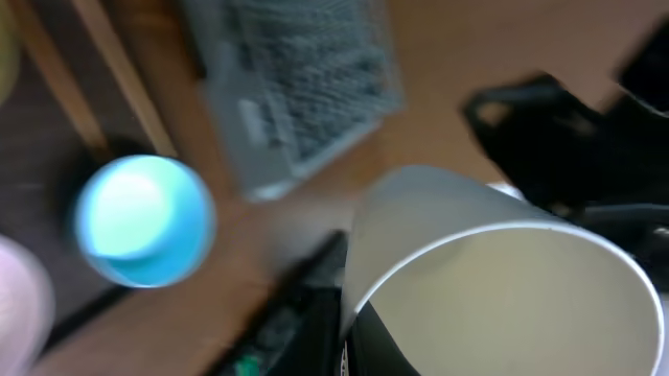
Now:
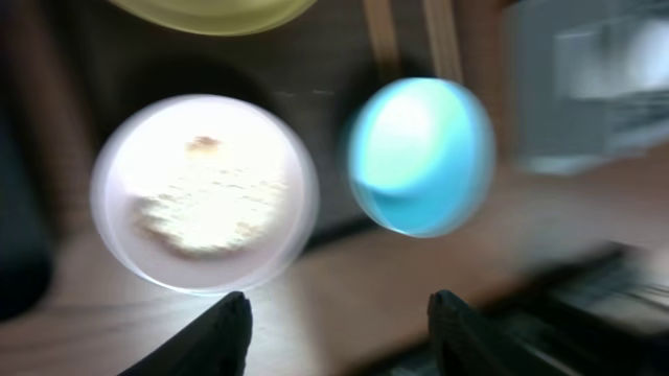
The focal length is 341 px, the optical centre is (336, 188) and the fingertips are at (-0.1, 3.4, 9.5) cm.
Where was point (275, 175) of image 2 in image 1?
out of view
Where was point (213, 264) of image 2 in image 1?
out of view
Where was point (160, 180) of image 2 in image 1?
out of view
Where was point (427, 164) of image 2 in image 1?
[161, 223]
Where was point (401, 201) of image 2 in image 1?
[146, 260]
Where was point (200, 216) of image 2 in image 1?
out of view
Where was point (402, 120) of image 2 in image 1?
[127, 192]
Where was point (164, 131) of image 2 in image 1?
out of view
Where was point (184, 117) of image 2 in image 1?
out of view
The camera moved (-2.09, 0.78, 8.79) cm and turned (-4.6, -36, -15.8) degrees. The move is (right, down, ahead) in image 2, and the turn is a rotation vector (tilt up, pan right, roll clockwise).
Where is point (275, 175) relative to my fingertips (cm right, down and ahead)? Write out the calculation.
In image 1: out of view, so can't triangulate
Estimated depth ~ 24.1 cm
Right of the camera = (x - centre x) * depth / focal length = (275 - 336) * 24.1 / 341 = -4.3 cm
Down from the camera = (y - centre y) * depth / focal length = (175 - 188) * 24.1 / 341 = -0.9 cm
Offset = (right, down, depth) - fingertips = (-4.3, -0.9, 24.1) - (-0.1, 3.4, 9.5) = (-4.2, -4.3, 14.6) cm
Between the fingers? no
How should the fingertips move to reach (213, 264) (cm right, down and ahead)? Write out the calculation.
In image 1: out of view, so can't triangulate
Estimated depth ~ 22.8 cm
Right of the camera = (x - centre x) * depth / focal length = (213 - 336) * 22.8 / 341 = -8.2 cm
Down from the camera = (y - centre y) * depth / focal length = (264 - 188) * 22.8 / 341 = 5.1 cm
Offset = (right, down, depth) - fingertips = (-8.2, 5.1, 22.8) - (-0.1, 3.4, 9.5) = (-8.1, 1.7, 13.3) cm
Between the fingers? no
